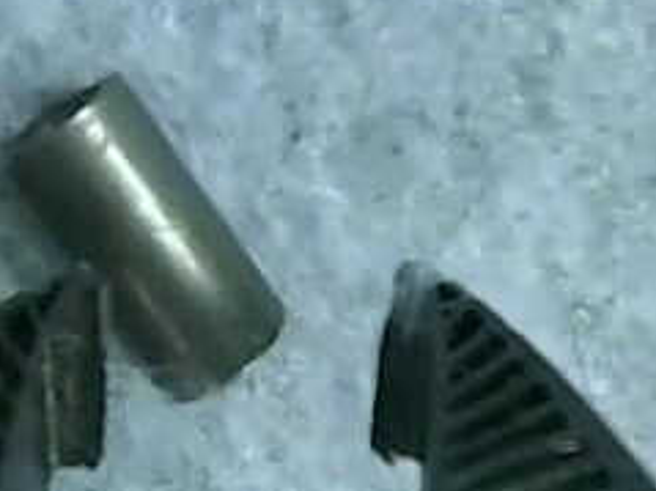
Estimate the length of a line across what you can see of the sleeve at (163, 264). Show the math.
Actual size ≈ 3.6 cm
Edge pixels: (49, 104), (240, 372)
Size in pixels = sqrt((240 - 49)^2 + (372 - 104)^2) = 329 px
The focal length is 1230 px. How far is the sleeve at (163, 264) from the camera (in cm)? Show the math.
Distance from the camera = focal length * actual size / size in pixels = 1230 * 3.6 / 329 = 13.5 cm
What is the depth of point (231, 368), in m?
0.135
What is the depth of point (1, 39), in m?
0.145
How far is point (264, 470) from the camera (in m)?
0.154
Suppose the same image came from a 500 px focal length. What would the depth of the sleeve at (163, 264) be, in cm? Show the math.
Distance from the camera = focal length * actual size / size in pixels = 500 * 3.6 / 329 = 5.5 cm
